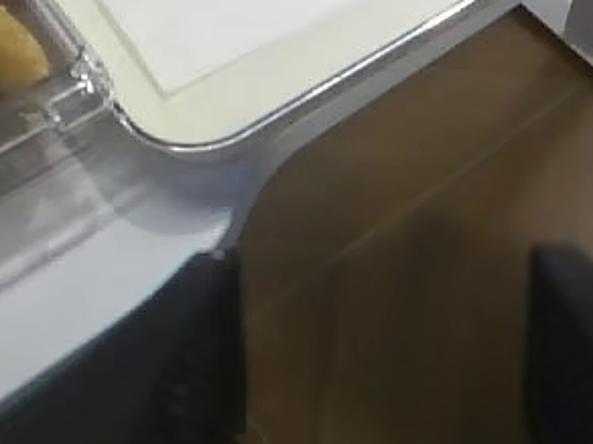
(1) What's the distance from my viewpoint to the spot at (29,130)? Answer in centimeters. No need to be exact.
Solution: 31 cm
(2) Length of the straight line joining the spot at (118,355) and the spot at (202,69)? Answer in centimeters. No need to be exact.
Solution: 28 cm
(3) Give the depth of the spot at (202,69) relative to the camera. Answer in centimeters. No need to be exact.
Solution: 37 cm
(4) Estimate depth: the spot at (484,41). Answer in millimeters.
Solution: 1421 mm
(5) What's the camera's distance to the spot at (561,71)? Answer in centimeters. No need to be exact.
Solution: 139 cm
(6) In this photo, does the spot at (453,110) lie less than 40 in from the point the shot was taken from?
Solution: No
